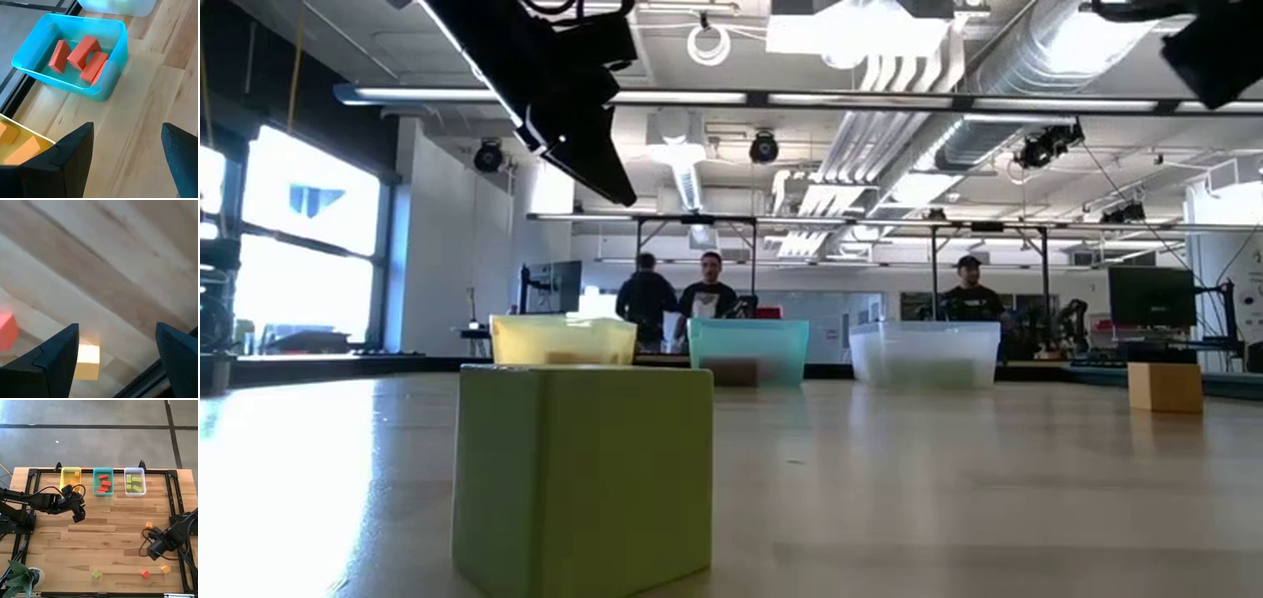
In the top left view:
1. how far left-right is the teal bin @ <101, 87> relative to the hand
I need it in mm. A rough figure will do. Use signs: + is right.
-29
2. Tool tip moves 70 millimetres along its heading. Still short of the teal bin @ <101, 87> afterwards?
Yes.
